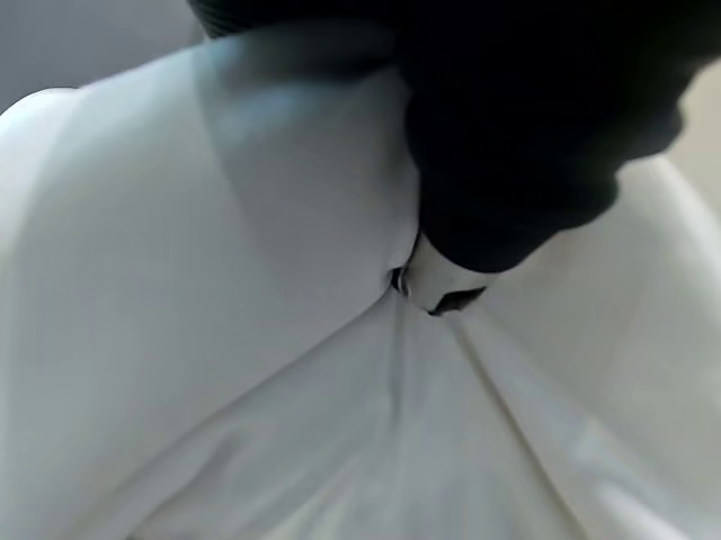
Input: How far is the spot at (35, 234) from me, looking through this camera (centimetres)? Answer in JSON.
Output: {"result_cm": 10.0}
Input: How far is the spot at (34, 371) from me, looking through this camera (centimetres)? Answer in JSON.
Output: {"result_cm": 8.3}
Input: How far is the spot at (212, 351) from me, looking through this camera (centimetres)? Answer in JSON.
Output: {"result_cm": 11.3}
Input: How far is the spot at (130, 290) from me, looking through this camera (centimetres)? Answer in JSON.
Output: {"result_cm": 11.6}
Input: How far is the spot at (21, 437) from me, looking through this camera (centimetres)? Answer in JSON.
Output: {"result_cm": 11.3}
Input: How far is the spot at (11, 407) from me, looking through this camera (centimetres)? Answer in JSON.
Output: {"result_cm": 10.5}
